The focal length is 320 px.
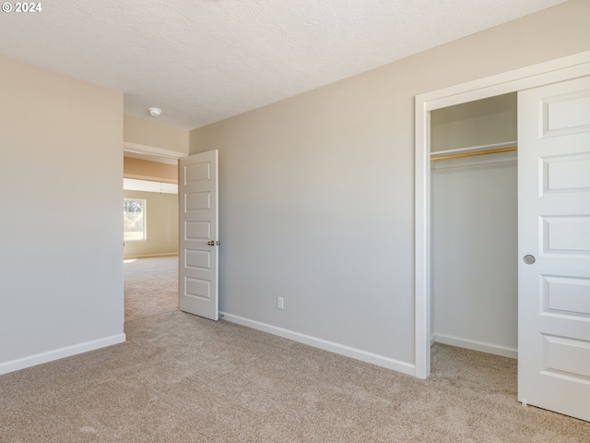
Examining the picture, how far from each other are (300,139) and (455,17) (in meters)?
1.64

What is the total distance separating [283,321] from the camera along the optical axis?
3.48 m

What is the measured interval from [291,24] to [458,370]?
9.58 feet

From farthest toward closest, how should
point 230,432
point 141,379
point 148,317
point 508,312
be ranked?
point 148,317
point 508,312
point 141,379
point 230,432

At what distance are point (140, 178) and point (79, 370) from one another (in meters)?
5.09

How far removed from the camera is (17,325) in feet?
8.79

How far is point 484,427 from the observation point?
189cm

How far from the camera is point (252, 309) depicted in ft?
12.5

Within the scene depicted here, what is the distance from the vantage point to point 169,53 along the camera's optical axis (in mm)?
2527

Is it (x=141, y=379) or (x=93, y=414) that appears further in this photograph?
(x=141, y=379)

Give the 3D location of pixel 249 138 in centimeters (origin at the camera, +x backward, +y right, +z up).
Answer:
(-382, -54, 98)

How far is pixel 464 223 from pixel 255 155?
233 cm

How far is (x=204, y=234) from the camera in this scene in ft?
13.7

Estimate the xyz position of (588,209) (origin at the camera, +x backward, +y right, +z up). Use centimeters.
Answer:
(-189, 172, 7)

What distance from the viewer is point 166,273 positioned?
777 cm

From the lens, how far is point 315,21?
214cm

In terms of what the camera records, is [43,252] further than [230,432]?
Yes

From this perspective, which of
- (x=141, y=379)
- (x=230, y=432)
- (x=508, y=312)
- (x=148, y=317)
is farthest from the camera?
(x=148, y=317)

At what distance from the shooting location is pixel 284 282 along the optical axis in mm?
3484

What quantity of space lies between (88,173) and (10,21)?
1297 mm

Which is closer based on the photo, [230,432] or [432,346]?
[230,432]

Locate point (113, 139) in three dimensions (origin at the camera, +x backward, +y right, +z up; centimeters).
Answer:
(-327, -183, 83)

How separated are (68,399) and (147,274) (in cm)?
575
